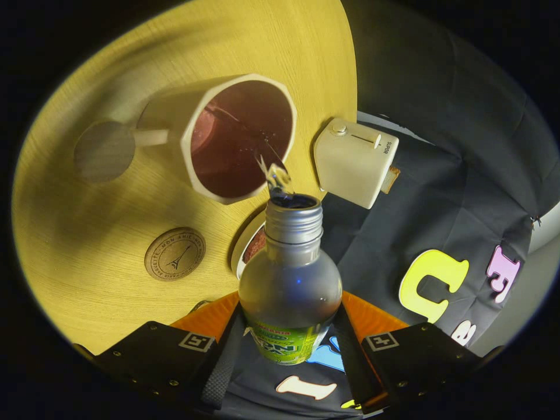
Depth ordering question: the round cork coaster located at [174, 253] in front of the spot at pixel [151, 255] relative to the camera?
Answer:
Nope
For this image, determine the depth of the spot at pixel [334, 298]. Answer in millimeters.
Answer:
97 millimeters
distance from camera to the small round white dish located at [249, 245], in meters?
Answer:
0.337 meters
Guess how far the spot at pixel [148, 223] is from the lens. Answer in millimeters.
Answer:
187 millimeters
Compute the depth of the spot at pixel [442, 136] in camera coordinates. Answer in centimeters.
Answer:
59.5 centimeters
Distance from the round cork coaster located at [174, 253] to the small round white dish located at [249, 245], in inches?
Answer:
5.5 inches
